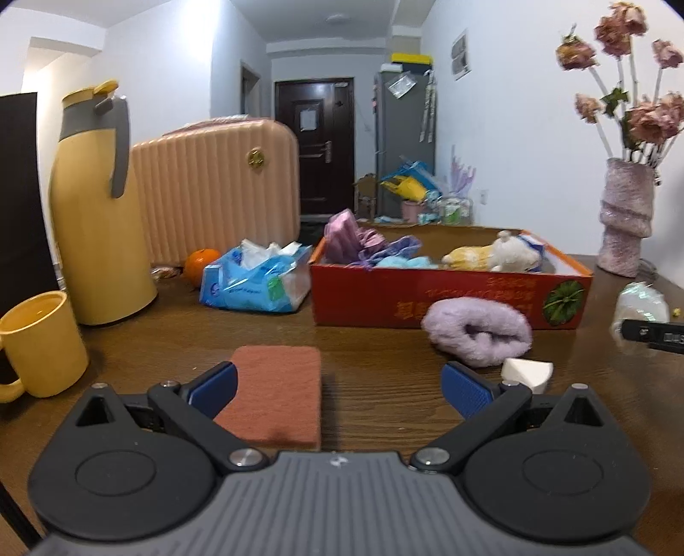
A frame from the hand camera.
The offset in depth of the spot at 352,137 relative to the spot at 169,280 is 3.77 m.
The offset in depth of the spot at 557,258 relative to the spot at 416,434 is 0.17 m.
The offset in depth of the spot at 196,222 relative to the spot at 415,365 is 0.19 m.
Along the camera's viewing axis, the spot at 396,382 is 0.25 m out.
